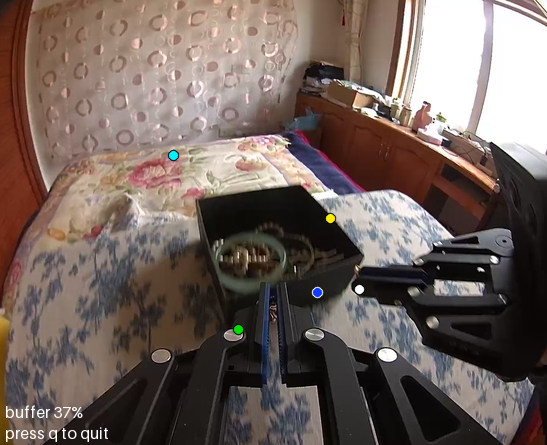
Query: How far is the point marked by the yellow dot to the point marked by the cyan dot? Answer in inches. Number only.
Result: 43.1
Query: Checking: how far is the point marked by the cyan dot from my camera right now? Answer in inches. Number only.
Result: 43.2
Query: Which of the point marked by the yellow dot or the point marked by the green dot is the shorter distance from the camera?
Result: point marked by the green dot
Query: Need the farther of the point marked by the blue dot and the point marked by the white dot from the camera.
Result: point marked by the blue dot
